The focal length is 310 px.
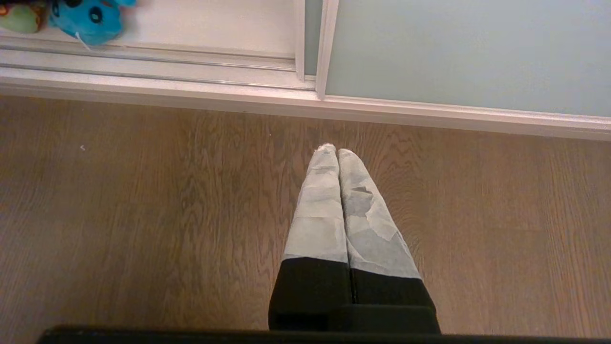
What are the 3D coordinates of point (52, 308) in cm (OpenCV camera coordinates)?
(-50.6, 26.6, 60.2)

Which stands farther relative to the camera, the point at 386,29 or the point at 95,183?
the point at 95,183

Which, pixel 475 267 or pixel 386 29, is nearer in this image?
pixel 386 29

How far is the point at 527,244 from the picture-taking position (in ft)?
2.296

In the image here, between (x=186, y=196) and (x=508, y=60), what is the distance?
66.4cm

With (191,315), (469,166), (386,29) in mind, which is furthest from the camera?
(469,166)

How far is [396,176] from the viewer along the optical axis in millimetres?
733

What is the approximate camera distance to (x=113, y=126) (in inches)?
27.34

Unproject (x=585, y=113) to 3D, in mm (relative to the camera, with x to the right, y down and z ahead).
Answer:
(614, -135, 657)

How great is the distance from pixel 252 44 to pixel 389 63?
1.014 feet

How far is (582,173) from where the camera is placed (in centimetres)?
74.8

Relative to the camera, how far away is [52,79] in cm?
64.1

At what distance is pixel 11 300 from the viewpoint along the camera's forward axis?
60.3 cm

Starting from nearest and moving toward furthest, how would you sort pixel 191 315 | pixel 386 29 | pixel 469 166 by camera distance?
pixel 386 29, pixel 191 315, pixel 469 166

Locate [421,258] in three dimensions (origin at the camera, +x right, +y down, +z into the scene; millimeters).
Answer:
(253, 182, 665)

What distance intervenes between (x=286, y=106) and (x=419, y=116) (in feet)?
1.022

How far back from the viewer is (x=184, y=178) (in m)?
0.675

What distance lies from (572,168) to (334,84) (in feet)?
2.124

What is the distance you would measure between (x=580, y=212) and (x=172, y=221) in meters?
0.950

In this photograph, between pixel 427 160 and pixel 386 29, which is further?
pixel 427 160

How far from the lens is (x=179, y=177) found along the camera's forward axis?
2.217 ft

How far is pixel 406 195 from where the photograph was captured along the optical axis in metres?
0.721

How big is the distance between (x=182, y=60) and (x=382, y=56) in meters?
0.428
